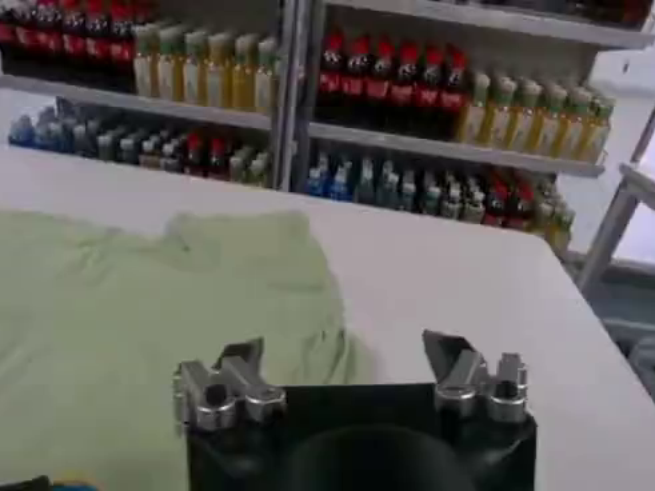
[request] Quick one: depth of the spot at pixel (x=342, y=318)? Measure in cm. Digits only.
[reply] 42.5
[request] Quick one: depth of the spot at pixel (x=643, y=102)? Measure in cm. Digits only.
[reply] 164.6
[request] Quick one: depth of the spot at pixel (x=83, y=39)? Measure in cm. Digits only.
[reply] 129.9
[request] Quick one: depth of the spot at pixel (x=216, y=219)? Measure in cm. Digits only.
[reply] 55.8
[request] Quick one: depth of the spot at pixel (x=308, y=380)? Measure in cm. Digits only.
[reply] 34.8
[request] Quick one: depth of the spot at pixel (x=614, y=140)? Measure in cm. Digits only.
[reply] 170.4
